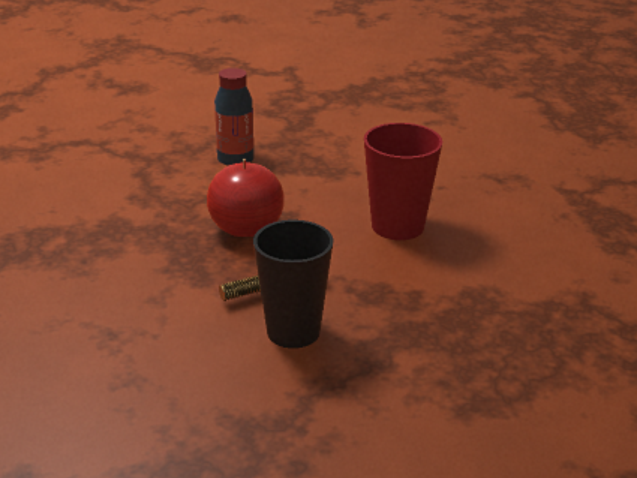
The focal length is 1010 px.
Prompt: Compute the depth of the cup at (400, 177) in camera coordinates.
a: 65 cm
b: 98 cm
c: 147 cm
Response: b: 98 cm

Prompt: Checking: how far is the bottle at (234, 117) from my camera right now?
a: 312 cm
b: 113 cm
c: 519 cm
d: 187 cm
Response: b: 113 cm

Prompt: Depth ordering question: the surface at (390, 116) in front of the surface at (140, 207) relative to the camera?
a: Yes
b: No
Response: b: No

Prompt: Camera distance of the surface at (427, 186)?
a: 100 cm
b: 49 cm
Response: a: 100 cm

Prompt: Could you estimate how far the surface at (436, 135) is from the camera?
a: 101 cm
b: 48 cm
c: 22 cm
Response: a: 101 cm

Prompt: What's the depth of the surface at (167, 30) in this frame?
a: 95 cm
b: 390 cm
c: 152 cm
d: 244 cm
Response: c: 152 cm

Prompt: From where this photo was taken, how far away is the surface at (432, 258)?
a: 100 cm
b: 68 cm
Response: a: 100 cm

